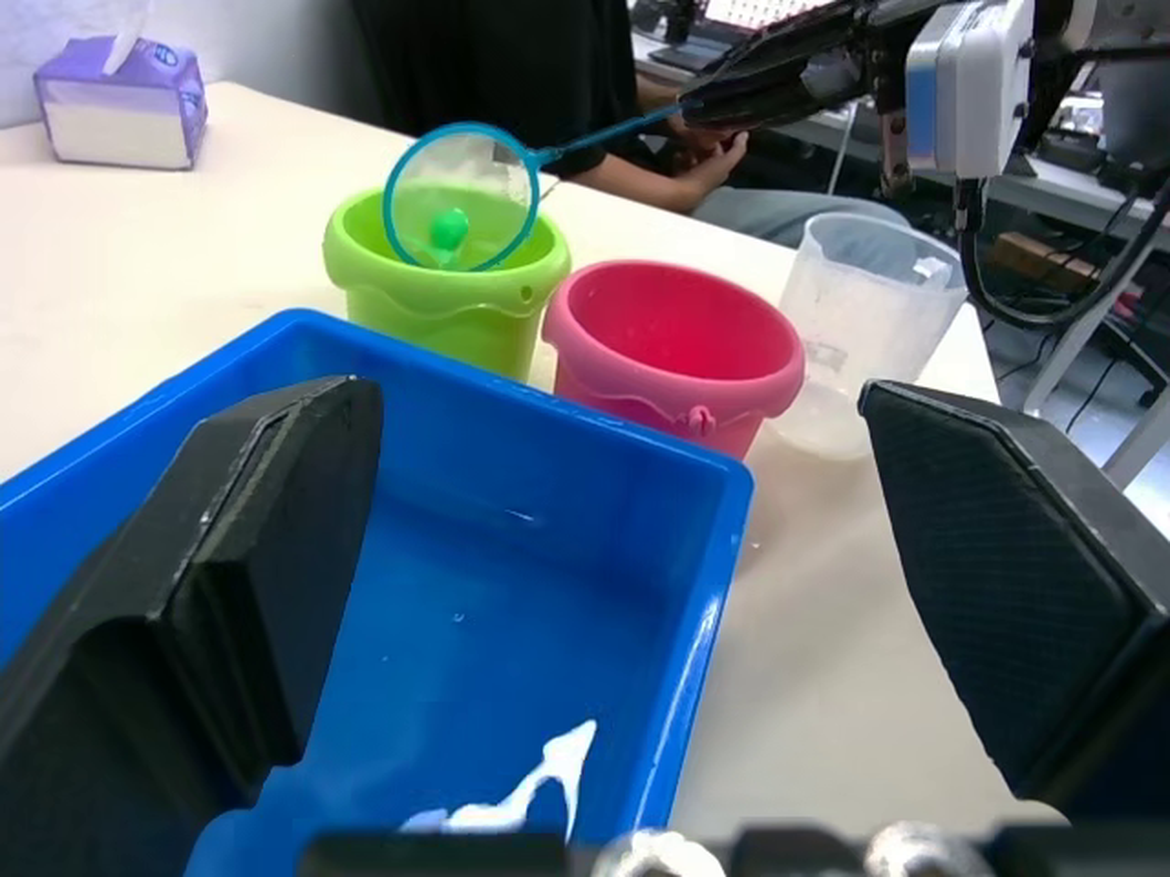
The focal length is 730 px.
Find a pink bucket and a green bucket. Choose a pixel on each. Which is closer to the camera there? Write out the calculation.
Pink bucket: at (668, 348), depth ~ 37.4 cm
Green bucket: at (478, 318), depth ~ 32.5 cm
Depths: 32.5 < 37.4
Closer: green bucket
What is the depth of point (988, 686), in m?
0.071
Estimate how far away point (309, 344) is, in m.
0.293
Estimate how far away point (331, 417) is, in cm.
7.8
